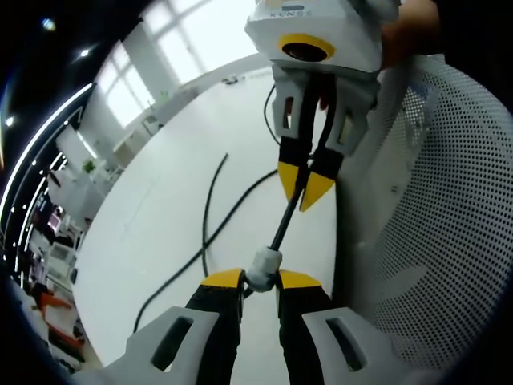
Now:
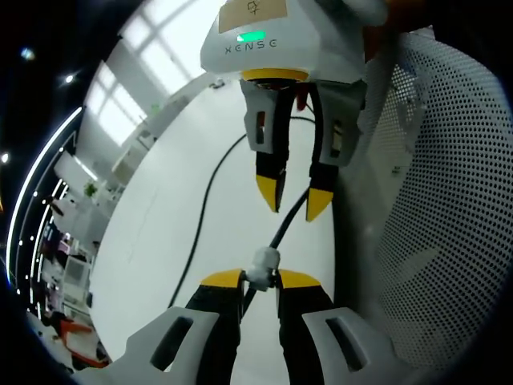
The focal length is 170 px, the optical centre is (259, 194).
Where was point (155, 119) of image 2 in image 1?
[163, 107]
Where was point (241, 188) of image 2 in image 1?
[246, 184]
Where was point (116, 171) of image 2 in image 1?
[117, 152]
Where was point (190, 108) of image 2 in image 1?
[200, 100]
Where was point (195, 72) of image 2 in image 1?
[209, 66]
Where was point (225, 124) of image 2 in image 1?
[235, 121]
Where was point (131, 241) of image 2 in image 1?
[124, 222]
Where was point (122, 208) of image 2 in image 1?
[118, 189]
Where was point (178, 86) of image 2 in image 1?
[190, 77]
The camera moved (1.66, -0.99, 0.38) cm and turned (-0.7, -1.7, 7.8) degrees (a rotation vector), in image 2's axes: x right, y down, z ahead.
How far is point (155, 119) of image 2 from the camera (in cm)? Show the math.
Same point in image 1: (163, 107)
Lens distortion: too large to triangulate
Estimated depth ~ 127.1 cm
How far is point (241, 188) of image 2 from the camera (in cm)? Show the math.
Same point in image 1: (246, 184)
Lens distortion: small
With the camera's turn undone = (246, 184) rotated by (0.7, 1.7, -7.8) degrees = (250, 183)
Disparity in x = 250 - 241 = 9 px, too small to triangulate
Estimated depth ~ 34.8 cm
